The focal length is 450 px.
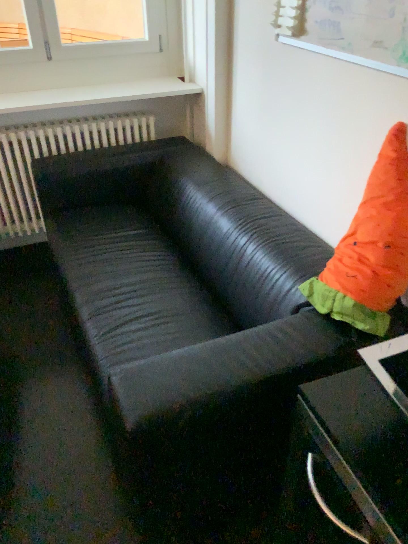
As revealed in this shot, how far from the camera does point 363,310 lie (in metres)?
1.16

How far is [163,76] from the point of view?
264cm

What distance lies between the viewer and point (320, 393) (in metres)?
0.71

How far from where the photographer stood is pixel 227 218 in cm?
179

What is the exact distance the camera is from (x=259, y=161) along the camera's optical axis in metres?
2.01

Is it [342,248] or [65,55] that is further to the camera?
[65,55]

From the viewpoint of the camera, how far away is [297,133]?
1.67 metres

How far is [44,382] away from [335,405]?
1.52 metres

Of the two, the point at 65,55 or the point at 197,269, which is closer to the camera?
the point at 197,269

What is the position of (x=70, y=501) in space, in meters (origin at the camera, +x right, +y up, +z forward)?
(-0.44, -0.77, 1.48)

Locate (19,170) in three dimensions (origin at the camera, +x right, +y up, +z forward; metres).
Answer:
(-1.03, 0.54, 2.52)

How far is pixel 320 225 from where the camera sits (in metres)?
1.63

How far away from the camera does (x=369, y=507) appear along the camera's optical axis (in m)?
0.59

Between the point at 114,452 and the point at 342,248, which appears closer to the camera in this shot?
the point at 342,248

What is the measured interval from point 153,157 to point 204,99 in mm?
399

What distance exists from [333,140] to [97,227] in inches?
46.9

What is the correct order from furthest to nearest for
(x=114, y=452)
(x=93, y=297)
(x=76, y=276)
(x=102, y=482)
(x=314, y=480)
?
(x=76, y=276) > (x=93, y=297) > (x=102, y=482) > (x=114, y=452) > (x=314, y=480)

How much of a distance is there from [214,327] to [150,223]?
0.85m

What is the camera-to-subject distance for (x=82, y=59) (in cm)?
249

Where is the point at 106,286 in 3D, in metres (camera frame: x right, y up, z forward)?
(-0.38, -0.08, 1.76)

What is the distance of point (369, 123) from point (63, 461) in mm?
1502

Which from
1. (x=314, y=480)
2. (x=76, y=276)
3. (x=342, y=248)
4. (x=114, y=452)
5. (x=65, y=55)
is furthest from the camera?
(x=65, y=55)

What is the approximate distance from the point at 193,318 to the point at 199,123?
4.85 ft
